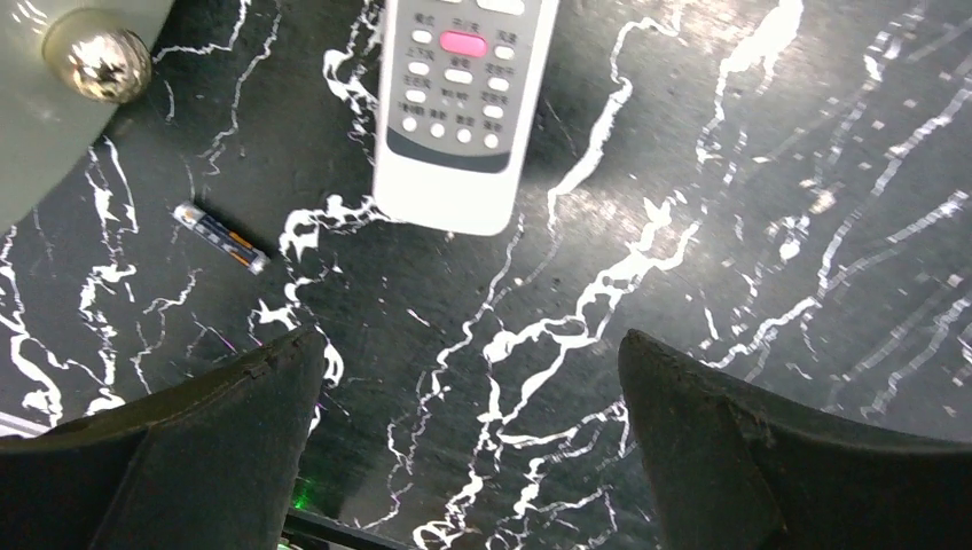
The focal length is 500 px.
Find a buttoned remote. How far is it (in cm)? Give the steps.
Pixel: (464, 110)
Endpoints: (379, 105), (531, 119)
Span in the image = √((531 - 379)² + (119 - 105)²) = 153 px
Real span ≈ 5.3 cm
Depth = focal length × real span / span in the image = 500 × 5.3 / 153 = 17.3 cm
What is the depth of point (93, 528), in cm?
6.2
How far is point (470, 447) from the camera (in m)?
0.280
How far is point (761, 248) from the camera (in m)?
0.202
